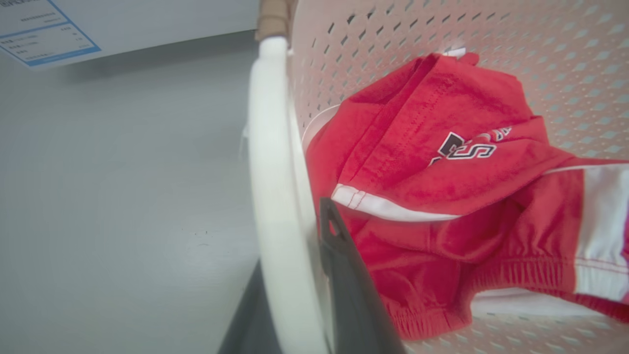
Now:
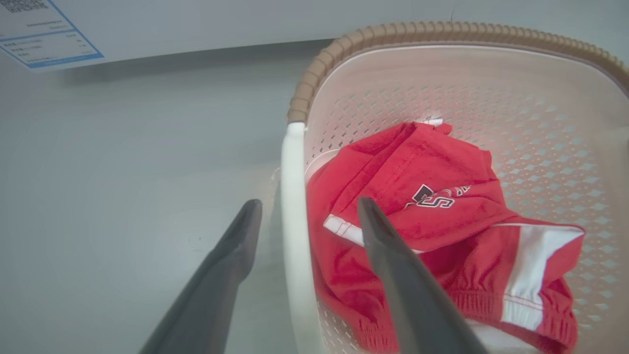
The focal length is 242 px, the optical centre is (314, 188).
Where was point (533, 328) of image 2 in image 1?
[619, 298]
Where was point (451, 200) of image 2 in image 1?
[491, 147]
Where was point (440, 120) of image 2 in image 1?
[463, 50]
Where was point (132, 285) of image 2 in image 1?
[119, 292]
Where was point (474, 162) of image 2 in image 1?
[513, 97]
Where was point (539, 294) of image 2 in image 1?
[622, 253]
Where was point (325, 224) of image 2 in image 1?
[333, 197]
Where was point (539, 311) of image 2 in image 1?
[624, 275]
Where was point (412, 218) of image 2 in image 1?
[442, 175]
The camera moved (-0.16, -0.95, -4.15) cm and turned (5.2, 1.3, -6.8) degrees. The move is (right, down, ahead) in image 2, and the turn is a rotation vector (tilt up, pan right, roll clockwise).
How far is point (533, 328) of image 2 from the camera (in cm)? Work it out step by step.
In image 1: (619, 298)
Lens distortion: too large to triangulate
Depth ≈ 14.4 cm
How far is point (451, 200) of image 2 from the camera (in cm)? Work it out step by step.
In image 1: (491, 147)
Lens distortion: small
Without the rotation = (491, 147) rotated by (-5.2, -1.3, 6.8) degrees = (484, 190)
Shift in x = 484 − 451 = 33 px
Pixels from centre = 484 − 314 = 170 px
Depth = (focal length × move right − pixels from centre × move ahead) / shift = (242 × (-0.16) − 170 × (-4.15)) / 33 = (-38.72 − (-705.5)) / 33 = 666.78 / 33 = 20.2 cm
